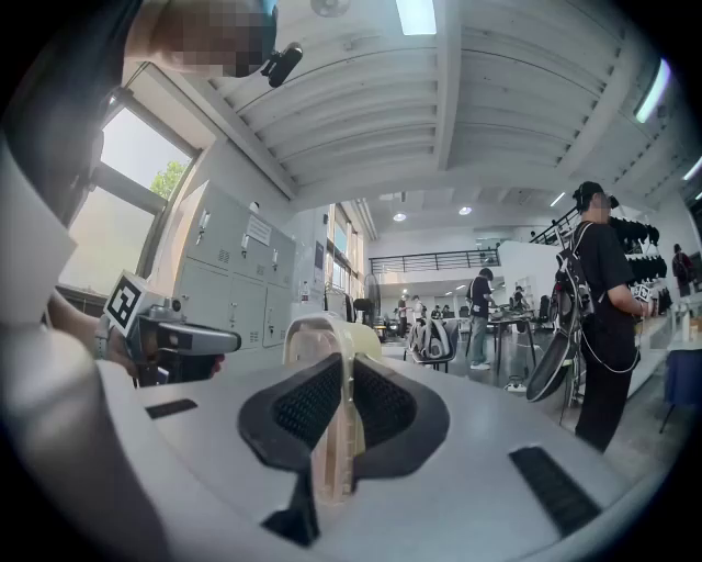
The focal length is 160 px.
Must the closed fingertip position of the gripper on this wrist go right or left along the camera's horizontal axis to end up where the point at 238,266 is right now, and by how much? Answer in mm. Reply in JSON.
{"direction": "left", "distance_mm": 680}

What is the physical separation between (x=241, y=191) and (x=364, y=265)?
208.62 inches

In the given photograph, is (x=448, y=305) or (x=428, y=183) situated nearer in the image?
(x=428, y=183)

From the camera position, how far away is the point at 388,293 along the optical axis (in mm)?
6366

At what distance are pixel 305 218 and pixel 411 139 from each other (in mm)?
1812

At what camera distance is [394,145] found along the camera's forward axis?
1.506 m

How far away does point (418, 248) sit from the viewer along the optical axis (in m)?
6.191

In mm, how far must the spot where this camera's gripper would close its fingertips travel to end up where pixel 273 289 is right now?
1231

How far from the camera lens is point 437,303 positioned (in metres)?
5.814

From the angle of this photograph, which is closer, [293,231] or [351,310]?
[293,231]

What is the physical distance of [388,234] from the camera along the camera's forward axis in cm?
660.6

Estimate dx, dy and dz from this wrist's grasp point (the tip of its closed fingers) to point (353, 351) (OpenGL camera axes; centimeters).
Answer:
(0.9, -0.2, -0.5)

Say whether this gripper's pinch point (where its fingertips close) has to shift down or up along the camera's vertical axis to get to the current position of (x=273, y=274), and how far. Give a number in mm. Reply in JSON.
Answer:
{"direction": "up", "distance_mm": 55}

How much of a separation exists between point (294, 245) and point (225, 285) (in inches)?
30.94

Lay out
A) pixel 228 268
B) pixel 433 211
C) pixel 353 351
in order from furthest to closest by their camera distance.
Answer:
pixel 433 211 > pixel 228 268 > pixel 353 351

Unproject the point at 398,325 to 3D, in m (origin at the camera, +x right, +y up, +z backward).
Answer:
(1.687, -1.765, -5.558)

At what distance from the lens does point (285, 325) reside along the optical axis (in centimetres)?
128.7

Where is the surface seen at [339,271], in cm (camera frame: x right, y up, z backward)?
(-30.5, 9.8, -451.6)

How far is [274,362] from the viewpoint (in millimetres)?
1104

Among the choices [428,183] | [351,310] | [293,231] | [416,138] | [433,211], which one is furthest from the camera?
[433,211]

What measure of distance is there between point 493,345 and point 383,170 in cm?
377.6

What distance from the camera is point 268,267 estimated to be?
3.780ft

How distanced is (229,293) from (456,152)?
2460 millimetres

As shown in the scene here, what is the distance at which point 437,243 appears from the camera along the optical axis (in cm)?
600.4

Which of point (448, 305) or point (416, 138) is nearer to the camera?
point (416, 138)

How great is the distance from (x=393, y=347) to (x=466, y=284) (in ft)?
12.448

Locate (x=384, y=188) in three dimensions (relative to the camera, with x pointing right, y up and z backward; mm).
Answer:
(402, 1034, -1818)
